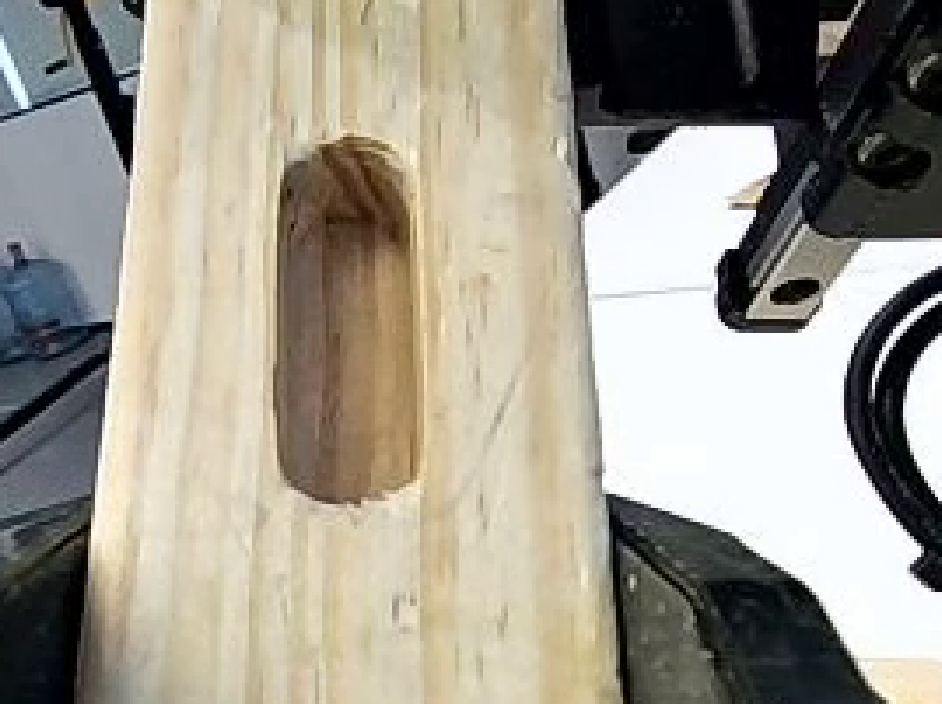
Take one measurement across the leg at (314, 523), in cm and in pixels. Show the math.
Real size ≈ 3.8 cm
Opposite edges: (96, 523), (604, 523)
Size in the image = 604 − 96 = 508 px
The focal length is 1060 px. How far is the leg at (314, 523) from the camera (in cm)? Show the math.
Distance = focal length × real size / size in the image = 1060 × 3.8 / 508 = 7.9 cm
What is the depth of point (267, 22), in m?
0.101
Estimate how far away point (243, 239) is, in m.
0.092
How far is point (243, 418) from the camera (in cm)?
8.3
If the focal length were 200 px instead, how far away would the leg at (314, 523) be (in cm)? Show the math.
Distance = focal length × real size / size in the image = 200 × 3.8 / 508 = 1.5 cm
